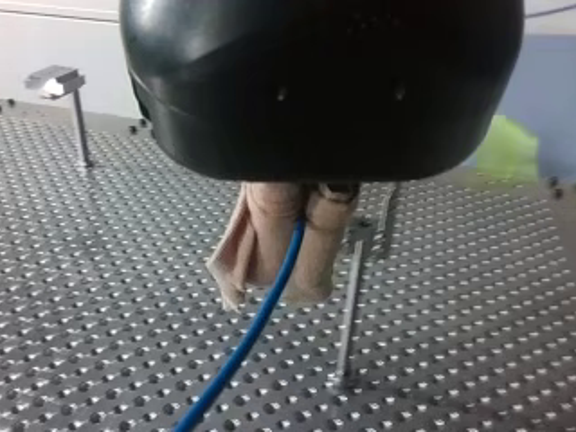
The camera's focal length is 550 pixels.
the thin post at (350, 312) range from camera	34 cm
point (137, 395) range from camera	35 cm
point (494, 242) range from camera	55 cm
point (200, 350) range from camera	39 cm
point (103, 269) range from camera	47 cm
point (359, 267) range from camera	32 cm
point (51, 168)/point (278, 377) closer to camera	Point (278, 377)
